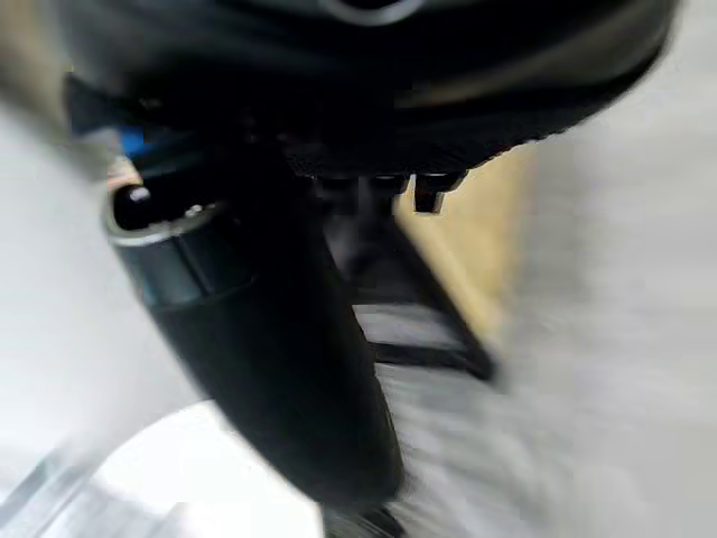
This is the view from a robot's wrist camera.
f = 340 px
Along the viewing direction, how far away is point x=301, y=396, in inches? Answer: Estimated at 2.6 inches.
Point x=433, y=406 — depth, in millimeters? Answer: Somewhere near 829 millimeters.
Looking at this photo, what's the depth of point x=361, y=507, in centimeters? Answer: It's about 9.0 centimeters away.
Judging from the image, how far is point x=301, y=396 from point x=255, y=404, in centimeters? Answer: It comes to 0.9 centimeters.
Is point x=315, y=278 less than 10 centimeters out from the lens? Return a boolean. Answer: true
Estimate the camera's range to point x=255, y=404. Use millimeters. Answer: Maybe 66 millimeters.
